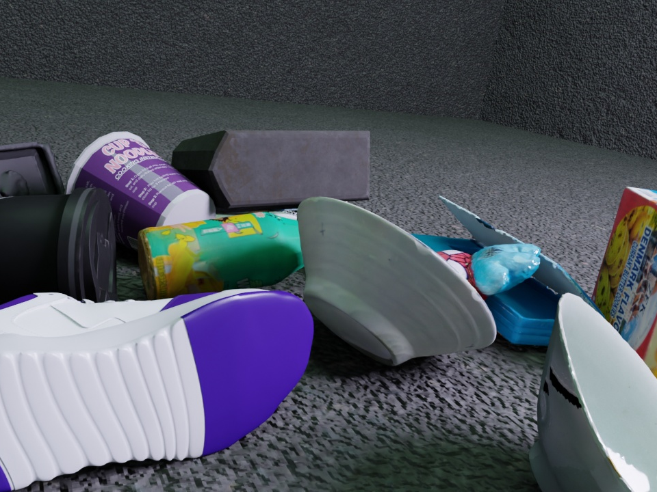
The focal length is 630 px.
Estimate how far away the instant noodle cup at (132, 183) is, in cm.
66.8
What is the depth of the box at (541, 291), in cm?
65.0
